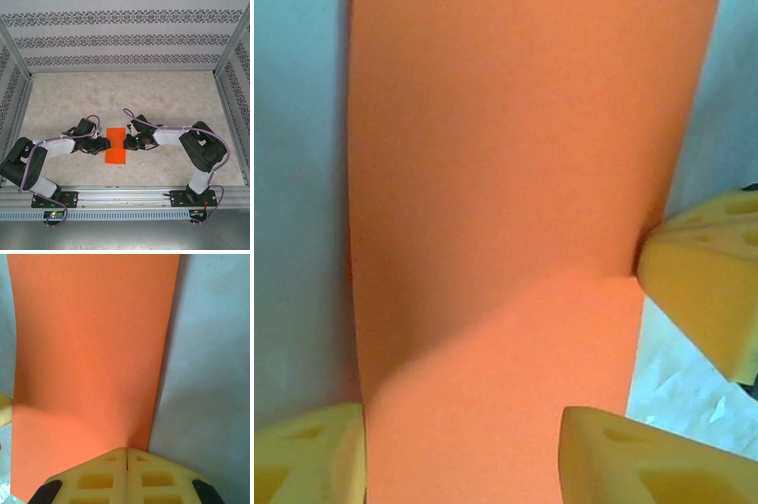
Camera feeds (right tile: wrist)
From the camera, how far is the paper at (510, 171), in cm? 10.8
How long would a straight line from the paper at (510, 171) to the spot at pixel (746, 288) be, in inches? 2.4
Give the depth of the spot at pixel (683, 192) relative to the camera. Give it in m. 0.161
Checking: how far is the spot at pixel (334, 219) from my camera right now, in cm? 8.4
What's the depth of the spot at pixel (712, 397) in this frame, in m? 0.232
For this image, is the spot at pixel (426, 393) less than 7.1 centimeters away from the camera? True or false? False.
